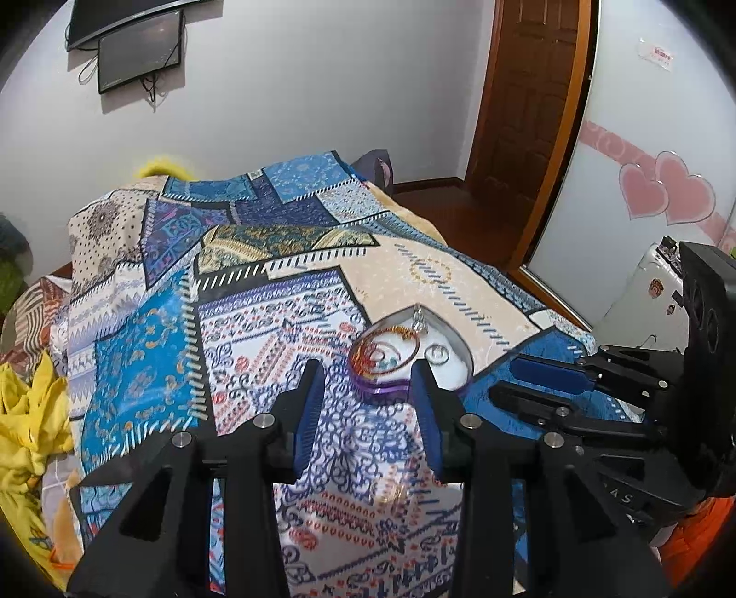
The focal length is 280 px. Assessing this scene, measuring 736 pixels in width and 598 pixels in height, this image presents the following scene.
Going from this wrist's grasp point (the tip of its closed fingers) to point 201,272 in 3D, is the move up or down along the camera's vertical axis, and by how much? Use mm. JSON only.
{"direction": "up", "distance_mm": 62}

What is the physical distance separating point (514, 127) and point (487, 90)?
35.8 centimetres

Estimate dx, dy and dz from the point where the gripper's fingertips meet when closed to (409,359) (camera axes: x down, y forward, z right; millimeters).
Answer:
(18, 103, 35)

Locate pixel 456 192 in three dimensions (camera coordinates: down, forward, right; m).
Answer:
(-0.827, 2.080, 0.699)

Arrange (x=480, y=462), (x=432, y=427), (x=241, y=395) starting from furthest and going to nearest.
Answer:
1. (x=241, y=395)
2. (x=432, y=427)
3. (x=480, y=462)

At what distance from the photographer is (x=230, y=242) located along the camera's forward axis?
323 millimetres

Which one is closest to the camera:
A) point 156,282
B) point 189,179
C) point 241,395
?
point 241,395

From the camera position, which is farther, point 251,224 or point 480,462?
point 251,224

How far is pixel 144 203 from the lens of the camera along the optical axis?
0.422m

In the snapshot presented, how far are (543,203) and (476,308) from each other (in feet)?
3.335

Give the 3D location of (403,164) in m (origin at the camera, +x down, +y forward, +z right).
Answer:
(-0.905, 1.783, 0.240)

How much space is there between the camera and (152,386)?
0.627 ft

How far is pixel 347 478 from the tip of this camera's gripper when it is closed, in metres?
0.102

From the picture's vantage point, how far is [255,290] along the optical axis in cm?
29.1

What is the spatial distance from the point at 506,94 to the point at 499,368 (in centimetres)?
204.1

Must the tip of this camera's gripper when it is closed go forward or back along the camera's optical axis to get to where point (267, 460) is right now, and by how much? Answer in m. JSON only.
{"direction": "back", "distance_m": 0.066}

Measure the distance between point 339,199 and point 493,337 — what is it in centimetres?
50.9

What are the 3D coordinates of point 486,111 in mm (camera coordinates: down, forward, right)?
(-1351, 1607, 859)

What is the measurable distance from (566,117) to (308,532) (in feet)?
4.248

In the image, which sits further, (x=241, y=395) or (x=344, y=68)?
(x=344, y=68)

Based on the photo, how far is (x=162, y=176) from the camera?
601 mm

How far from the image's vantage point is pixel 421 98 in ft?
4.828

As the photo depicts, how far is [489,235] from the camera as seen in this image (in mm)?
1691

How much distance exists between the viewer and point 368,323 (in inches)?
11.26

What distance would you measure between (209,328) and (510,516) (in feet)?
0.946

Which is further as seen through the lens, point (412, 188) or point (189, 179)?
point (412, 188)

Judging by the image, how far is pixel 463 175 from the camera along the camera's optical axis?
6.821ft
